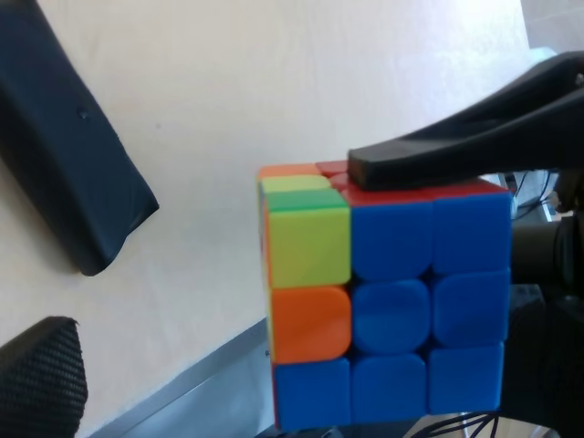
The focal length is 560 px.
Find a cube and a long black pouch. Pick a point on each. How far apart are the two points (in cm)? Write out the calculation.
Cube: pixel (401, 310), depth ≈ 13.0 cm
Long black pouch: pixel (73, 155), depth ≈ 33.8 cm
Difference across the image ≈ 16.9 cm
Depth difference = 33.8 - 13.0 = 20.8 cm
Total distance = √(difference across the image² + depth difference²) = √(16.9² + 20.8²) = 26.8 cm
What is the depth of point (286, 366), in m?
0.133
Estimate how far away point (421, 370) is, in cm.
13.5
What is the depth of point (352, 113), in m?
0.561
